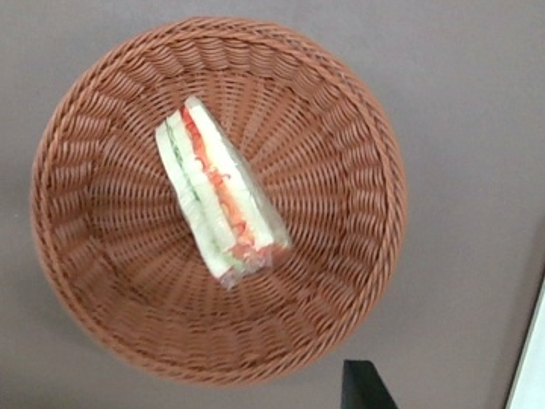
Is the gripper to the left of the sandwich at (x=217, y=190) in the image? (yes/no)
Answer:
yes
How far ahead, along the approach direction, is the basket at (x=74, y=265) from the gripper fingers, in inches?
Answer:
12.3
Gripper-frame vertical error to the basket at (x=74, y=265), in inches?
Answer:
2.8 down
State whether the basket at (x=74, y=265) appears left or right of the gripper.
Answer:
left
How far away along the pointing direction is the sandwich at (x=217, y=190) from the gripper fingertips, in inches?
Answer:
9.9
